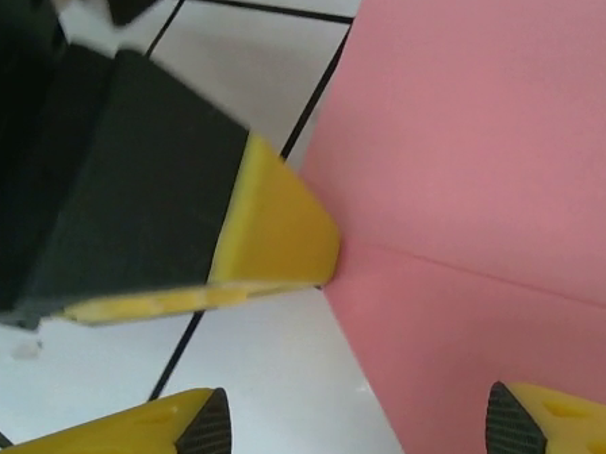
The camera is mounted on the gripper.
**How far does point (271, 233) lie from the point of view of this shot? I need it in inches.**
~4.7 in

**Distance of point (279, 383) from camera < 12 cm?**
No

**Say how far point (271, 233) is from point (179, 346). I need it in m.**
~0.087 m

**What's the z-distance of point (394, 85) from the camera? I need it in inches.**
~7.5 in

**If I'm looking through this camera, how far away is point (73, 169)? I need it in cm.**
~11.4 cm

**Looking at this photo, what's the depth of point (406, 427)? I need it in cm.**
~14.6 cm

